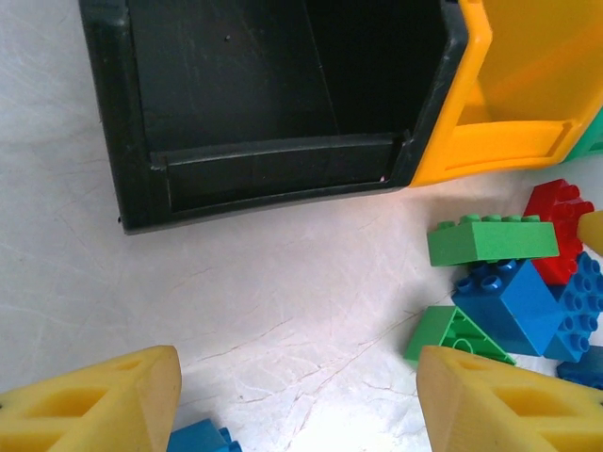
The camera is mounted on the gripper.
Input: Which side should I shove the orange bin at (524, 98) from, right or left, so it slides out of the frame across the closer side edge?
Output: left
Input: Is the green lego at (493, 237) in the direction the gripper goes when it moves left in the camera image?
Output: no
